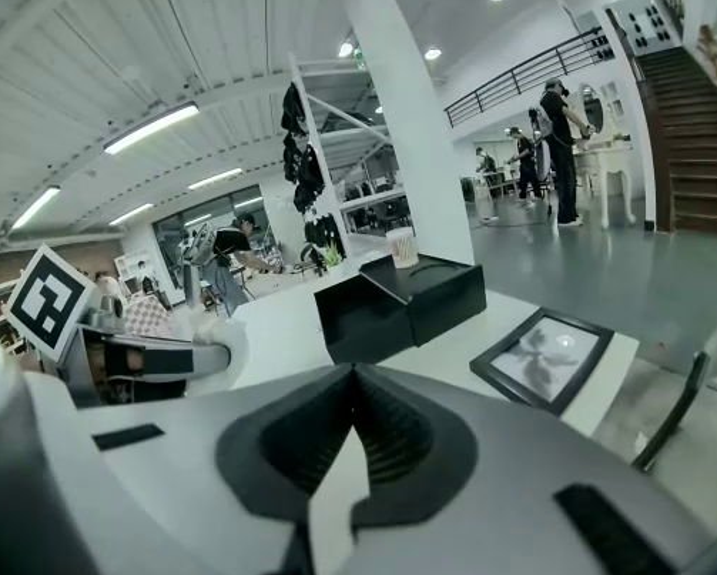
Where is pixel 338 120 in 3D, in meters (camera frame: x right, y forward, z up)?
(-0.132, 1.171, 1.101)

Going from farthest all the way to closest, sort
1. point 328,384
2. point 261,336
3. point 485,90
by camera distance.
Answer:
1. point 485,90
2. point 261,336
3. point 328,384

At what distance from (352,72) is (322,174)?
2.528ft

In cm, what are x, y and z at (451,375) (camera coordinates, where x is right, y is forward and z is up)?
(11.0, 24.2, -10.8)

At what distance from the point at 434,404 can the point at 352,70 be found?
167.7cm

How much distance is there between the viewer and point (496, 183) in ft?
12.370

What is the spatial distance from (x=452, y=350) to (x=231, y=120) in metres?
3.948

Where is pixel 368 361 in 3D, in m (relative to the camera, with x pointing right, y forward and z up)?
(0.014, 0.295, -0.103)

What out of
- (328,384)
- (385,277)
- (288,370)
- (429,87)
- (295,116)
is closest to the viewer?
(328,384)

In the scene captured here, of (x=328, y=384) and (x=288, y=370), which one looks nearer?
(x=328, y=384)

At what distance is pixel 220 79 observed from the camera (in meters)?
1.493

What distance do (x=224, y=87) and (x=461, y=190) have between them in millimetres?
2867

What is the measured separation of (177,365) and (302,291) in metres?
0.584

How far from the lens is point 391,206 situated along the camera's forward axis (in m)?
3.345

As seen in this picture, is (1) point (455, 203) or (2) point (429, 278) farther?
(1) point (455, 203)

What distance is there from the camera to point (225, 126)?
8.206 ft

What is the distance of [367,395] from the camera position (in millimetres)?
97

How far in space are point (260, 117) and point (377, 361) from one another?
398.3 cm

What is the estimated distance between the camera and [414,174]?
106.7 centimetres

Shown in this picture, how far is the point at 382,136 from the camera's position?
1.100m

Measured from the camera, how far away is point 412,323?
0.296 m

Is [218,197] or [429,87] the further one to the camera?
[218,197]

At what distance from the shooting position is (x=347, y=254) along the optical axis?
124.9 centimetres
